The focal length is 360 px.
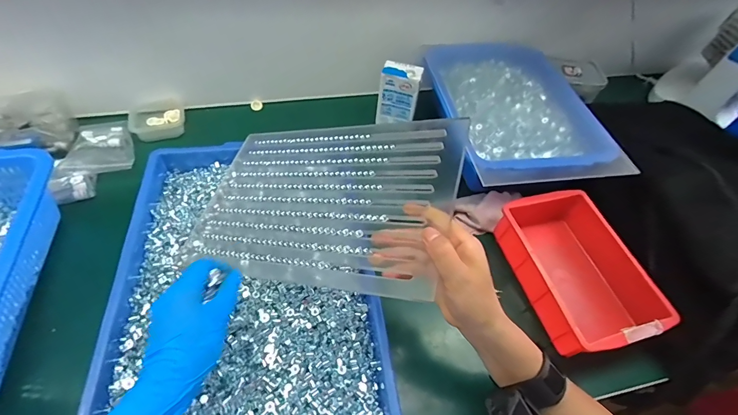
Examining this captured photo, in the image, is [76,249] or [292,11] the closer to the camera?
[76,249]

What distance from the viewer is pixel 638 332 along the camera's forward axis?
40.0 centimetres

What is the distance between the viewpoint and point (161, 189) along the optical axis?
513 millimetres

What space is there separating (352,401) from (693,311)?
0.413 meters

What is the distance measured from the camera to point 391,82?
59.4 centimetres

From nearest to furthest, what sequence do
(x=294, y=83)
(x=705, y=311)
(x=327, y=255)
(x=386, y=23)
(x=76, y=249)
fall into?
(x=327, y=255), (x=705, y=311), (x=76, y=249), (x=386, y=23), (x=294, y=83)

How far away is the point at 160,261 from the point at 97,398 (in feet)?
0.499

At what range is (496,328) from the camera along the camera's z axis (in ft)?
1.041

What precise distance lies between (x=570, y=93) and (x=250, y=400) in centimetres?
63.4

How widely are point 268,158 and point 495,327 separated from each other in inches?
13.69

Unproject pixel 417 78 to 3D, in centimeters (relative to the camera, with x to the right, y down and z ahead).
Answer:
(7.7, -20.5, 57.5)

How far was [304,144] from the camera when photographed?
1.567 feet

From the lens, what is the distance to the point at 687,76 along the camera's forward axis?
0.781 meters

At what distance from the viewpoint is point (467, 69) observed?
2.128 ft

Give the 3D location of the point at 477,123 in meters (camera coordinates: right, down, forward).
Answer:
(0.176, -0.136, 0.587)

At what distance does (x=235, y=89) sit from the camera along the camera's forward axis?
0.940m

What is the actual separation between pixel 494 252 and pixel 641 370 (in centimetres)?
22.1

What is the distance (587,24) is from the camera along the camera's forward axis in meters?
0.881

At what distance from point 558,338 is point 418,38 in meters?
0.676

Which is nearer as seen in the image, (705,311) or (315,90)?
(705,311)

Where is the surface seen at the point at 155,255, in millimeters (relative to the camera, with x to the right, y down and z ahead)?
(-262, 59, 445)

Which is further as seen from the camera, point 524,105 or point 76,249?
point 524,105

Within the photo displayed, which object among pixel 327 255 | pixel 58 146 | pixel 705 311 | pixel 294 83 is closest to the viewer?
pixel 327 255
